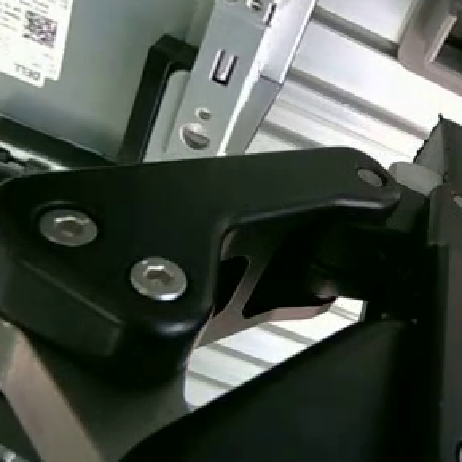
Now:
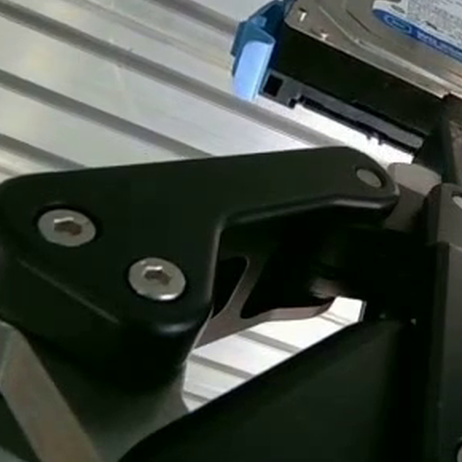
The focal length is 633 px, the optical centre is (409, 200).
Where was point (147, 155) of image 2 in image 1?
hidden
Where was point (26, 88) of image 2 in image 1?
hidden
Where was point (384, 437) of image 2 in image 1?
on the gripper
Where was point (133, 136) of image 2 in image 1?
hidden
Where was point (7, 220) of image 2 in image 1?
on the gripper
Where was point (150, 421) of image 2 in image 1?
on the gripper
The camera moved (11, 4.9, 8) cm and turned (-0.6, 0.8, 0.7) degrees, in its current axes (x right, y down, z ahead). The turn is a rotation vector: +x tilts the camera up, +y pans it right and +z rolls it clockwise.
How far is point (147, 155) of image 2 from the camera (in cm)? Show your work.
Match in image 1: hidden, so can't triangulate
Estimated depth ~ 35.5 cm
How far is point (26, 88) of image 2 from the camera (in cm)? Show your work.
Match in image 1: hidden, so can't triangulate
Estimated depth ~ 33.4 cm
